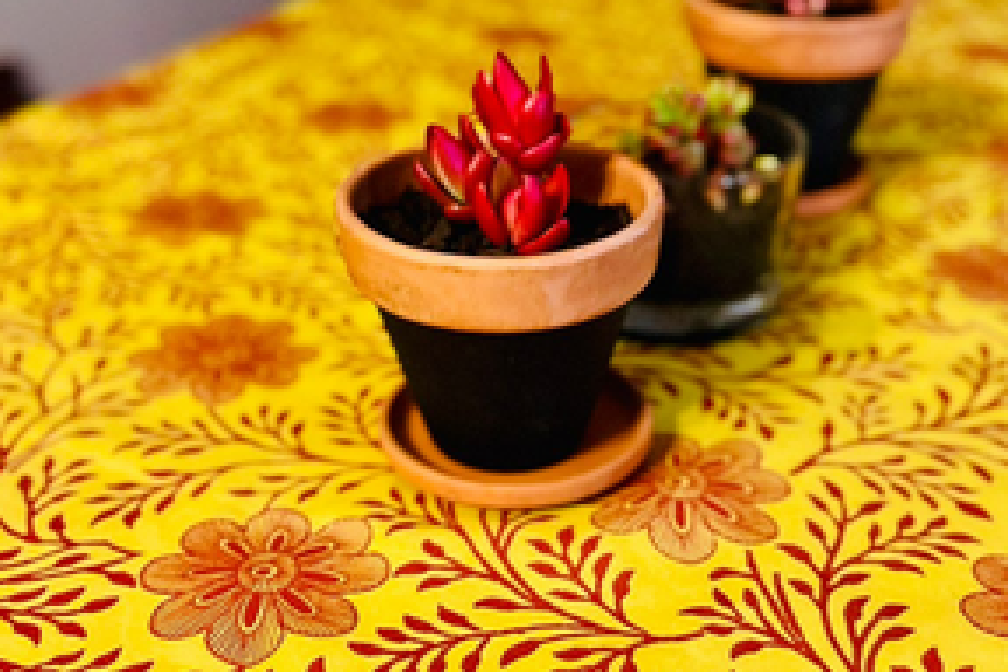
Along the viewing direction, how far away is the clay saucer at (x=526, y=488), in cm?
It's roughly 41.1 cm from the lens.

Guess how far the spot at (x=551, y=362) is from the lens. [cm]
Around 39.6 cm.

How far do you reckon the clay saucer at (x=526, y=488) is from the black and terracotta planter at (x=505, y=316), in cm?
Close to 4.8 cm.

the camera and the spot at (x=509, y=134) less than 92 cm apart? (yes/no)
yes

